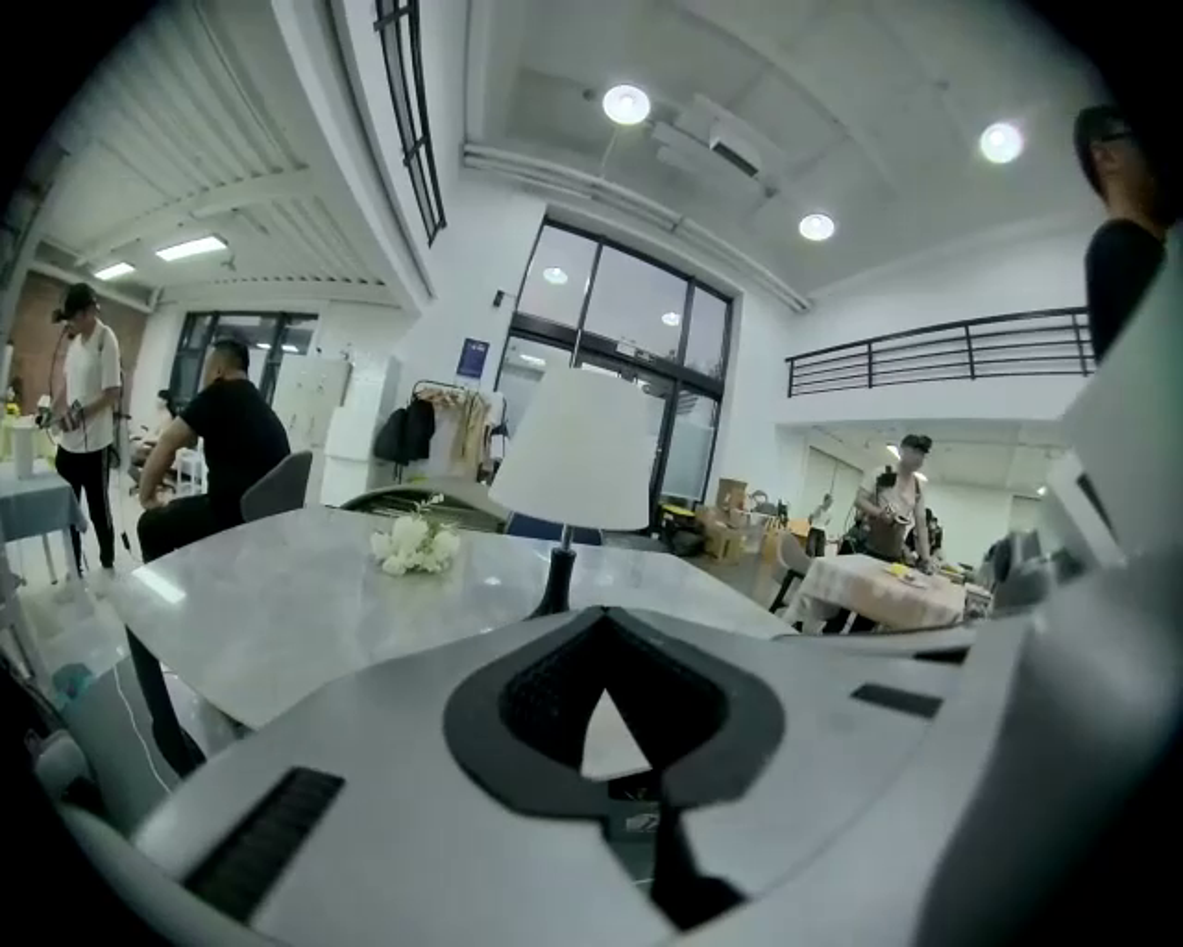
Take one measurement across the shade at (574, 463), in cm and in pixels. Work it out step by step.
Physical size ≈ 17.2 cm
Edges: (566, 523), (587, 369)
Size in the image = sqrt((587 - 566)^2 + (523 - 369)^2) = 155 px
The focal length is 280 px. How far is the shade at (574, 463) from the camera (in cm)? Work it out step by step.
Distance = focal length * physical size / size in the image = 280 * 17.2 / 155 = 31.1 cm
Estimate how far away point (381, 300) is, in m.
2.592
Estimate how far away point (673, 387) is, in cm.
413.5
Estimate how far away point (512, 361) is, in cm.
341.2
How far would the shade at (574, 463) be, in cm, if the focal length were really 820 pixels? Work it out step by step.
Distance = focal length * physical size / size in the image = 820 * 17.2 / 155 = 91.0 cm
